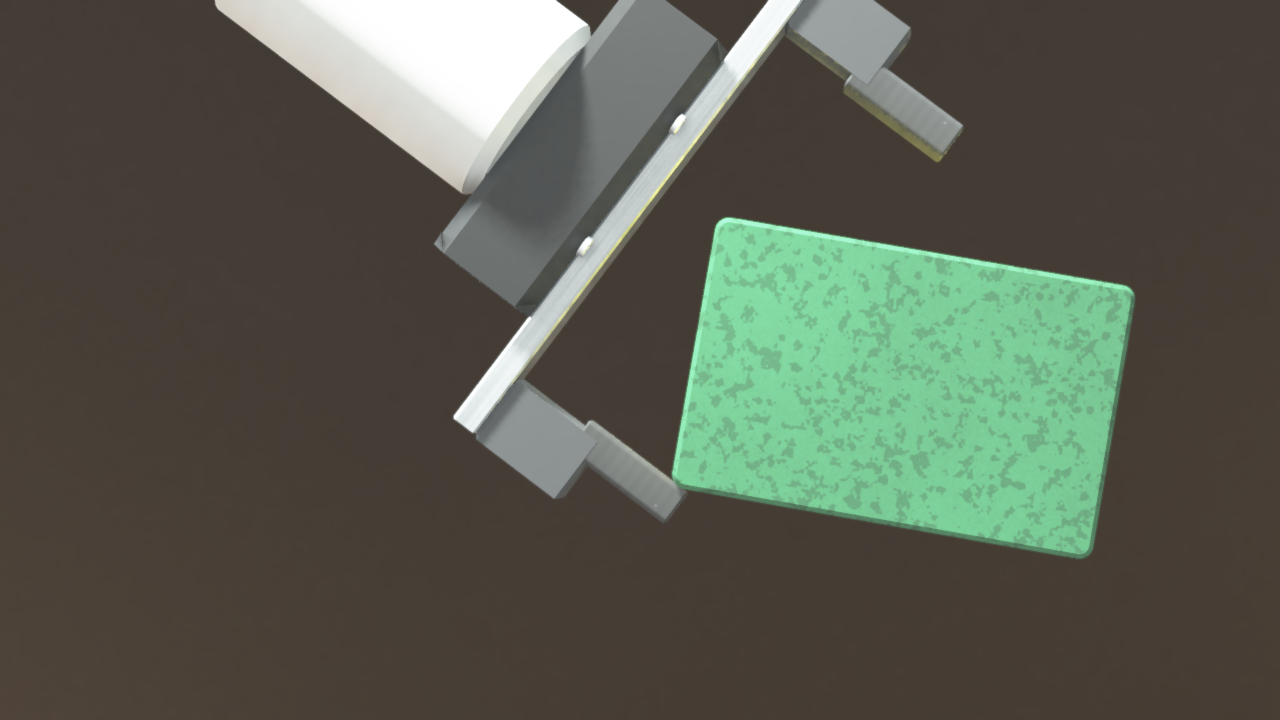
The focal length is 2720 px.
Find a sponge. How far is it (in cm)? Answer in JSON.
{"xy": [904, 387], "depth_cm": 58.8}
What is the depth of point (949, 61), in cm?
82.5
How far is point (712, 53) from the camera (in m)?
0.599
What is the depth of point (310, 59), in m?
0.602
